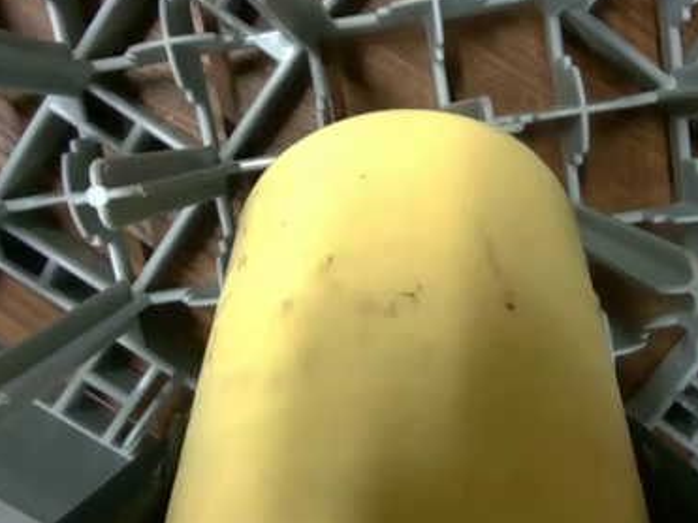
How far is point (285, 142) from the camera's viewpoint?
197mm

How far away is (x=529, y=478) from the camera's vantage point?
0.231 ft

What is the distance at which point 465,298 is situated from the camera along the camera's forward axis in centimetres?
8.1

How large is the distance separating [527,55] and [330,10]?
0.07m

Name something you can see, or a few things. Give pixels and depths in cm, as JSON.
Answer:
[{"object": "yellow cup", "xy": [405, 330], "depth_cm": 7.8}, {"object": "pegs", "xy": [2, 55], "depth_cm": 15.6}]

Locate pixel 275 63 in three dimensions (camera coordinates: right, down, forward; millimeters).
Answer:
(-23, -63, 196)

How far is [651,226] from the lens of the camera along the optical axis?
19.9 cm

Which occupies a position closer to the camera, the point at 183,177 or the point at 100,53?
the point at 183,177

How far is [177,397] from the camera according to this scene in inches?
8.65

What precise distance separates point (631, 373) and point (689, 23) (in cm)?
12.0

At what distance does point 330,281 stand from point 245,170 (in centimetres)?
11.6

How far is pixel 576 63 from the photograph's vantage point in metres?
0.19

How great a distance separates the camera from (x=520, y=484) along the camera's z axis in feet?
0.23

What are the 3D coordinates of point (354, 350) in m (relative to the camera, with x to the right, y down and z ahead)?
(0.001, 0.011, 0.077)

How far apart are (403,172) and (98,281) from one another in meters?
0.14

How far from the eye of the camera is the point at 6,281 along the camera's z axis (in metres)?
0.22

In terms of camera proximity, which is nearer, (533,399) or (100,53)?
(533,399)
